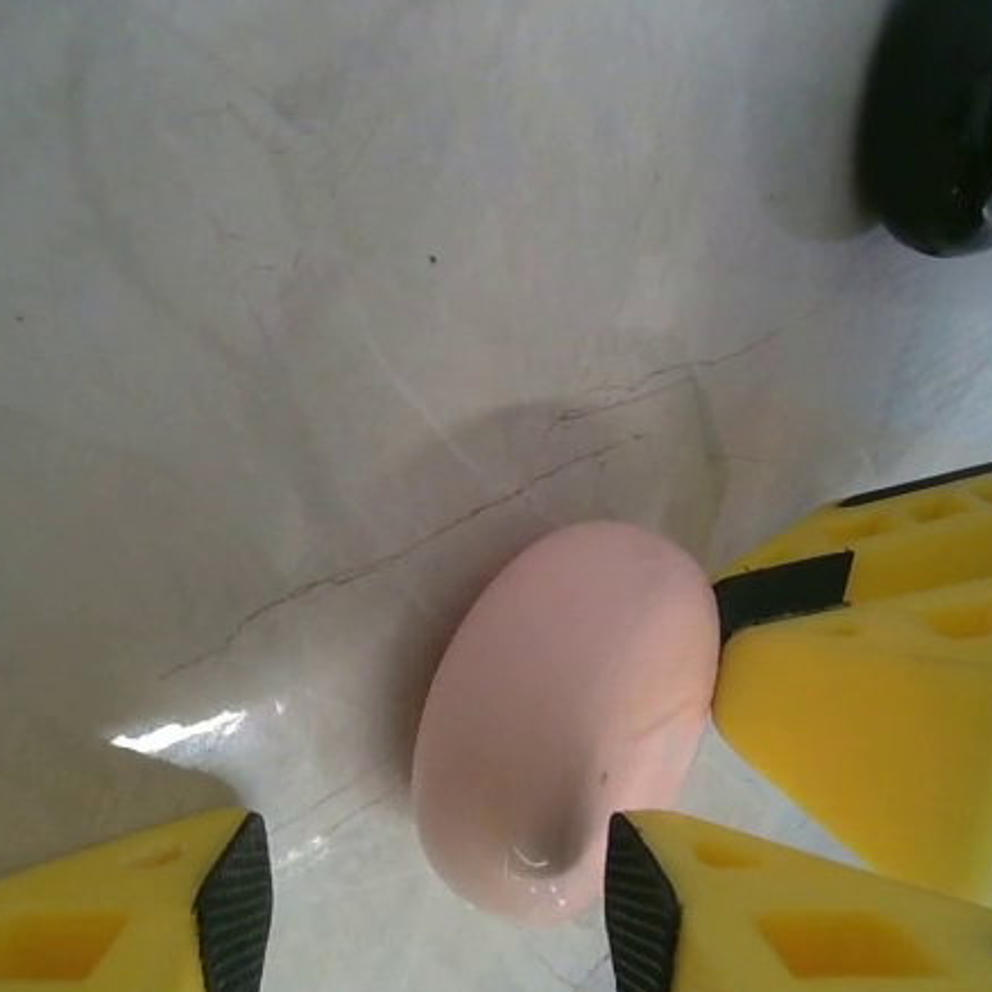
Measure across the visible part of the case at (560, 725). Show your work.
Actual size ~ 4.7 cm
Edges: (484, 908), (642, 529)
Apparent size = sqrt((642 - 484)**2 + (908 - 529)**2) = 411 px
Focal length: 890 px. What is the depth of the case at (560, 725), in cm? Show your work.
Depth = focal length * actual size / apparent size = 890 * 4.7 / 411 = 10.2 cm
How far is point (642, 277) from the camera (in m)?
0.111
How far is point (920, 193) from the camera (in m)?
0.136
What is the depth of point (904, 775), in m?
0.100
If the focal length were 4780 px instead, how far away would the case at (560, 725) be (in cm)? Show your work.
Depth = focal length * actual size / apparent size = 4780 * 4.7 / 411 = 54.7 cm
